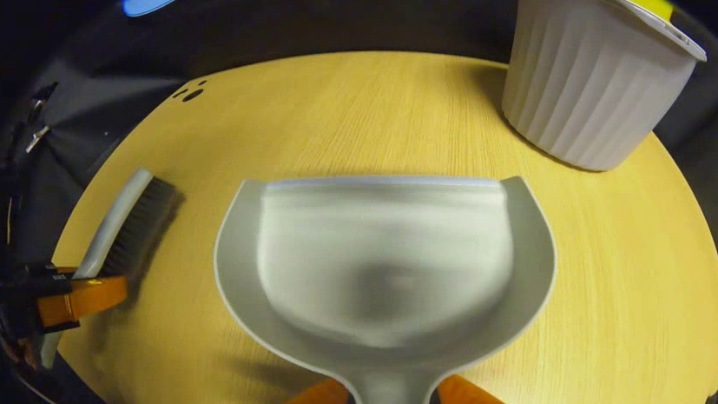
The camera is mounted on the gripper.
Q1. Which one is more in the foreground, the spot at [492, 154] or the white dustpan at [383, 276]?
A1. The white dustpan at [383, 276].

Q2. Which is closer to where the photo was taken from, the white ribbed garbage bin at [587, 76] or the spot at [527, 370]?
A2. The spot at [527, 370].

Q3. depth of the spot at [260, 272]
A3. Approx. 17.6 cm.

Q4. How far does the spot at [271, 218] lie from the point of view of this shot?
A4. Approx. 19.8 cm.

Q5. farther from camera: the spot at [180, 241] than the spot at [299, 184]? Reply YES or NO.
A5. YES.

